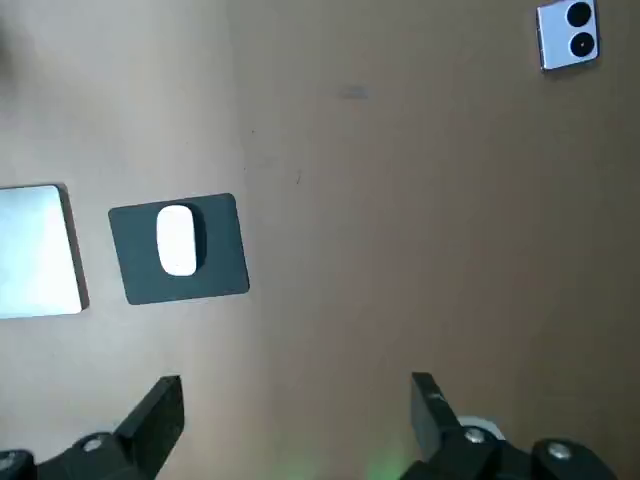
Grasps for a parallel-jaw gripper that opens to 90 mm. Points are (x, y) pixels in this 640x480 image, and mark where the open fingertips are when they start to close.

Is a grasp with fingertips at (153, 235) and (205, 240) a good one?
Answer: Yes

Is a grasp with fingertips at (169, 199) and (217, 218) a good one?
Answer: No

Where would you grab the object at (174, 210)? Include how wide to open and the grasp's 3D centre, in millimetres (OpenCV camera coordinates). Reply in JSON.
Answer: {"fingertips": [[154, 240], [204, 238]], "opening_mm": 81, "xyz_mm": [-225, -4, 614]}

